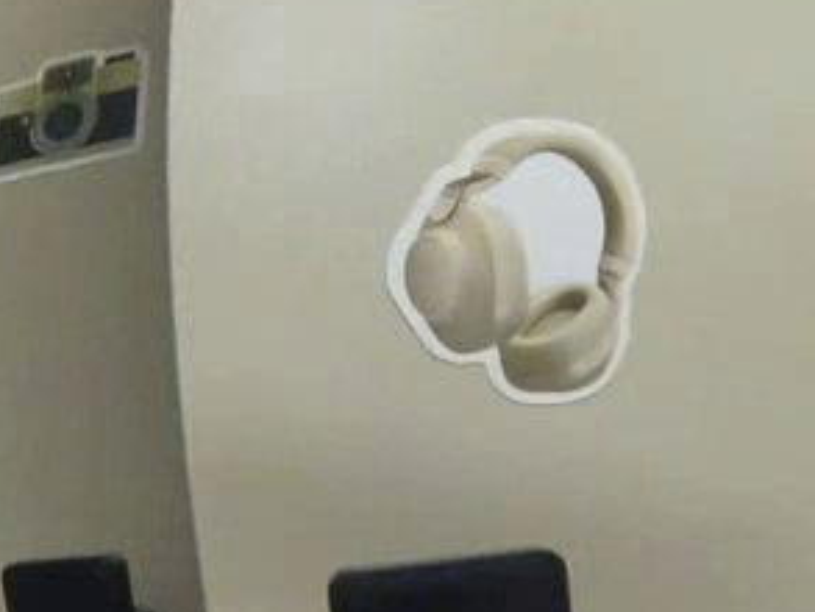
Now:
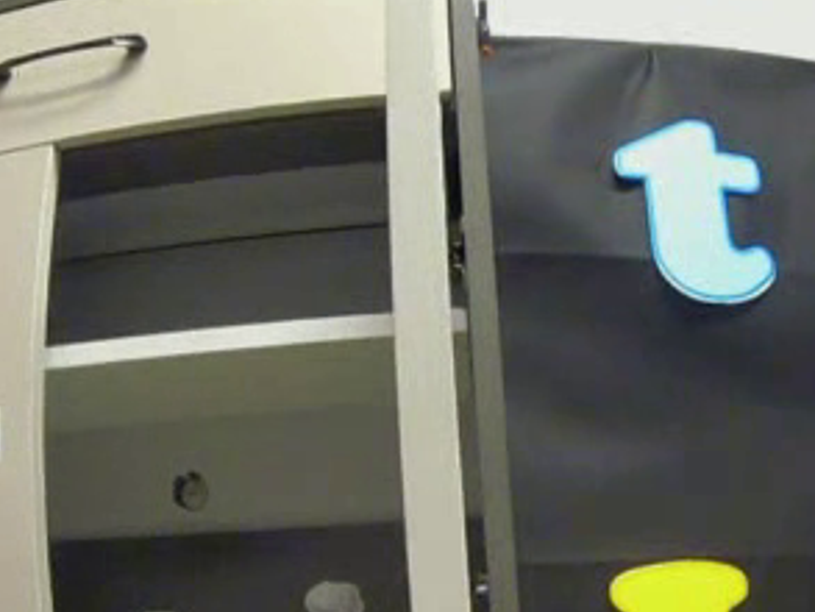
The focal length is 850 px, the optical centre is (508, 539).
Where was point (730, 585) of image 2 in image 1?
out of view
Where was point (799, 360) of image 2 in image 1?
out of view
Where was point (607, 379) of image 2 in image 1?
out of view
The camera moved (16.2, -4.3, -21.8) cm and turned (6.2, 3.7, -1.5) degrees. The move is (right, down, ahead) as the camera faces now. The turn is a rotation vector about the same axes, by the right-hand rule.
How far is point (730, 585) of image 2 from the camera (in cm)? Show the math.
Match in image 1: out of view, so can't triangulate
Depth by eye: about 89.5 cm
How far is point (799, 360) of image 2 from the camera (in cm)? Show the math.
Match in image 1: out of view, so can't triangulate
Depth by eye: about 88.0 cm
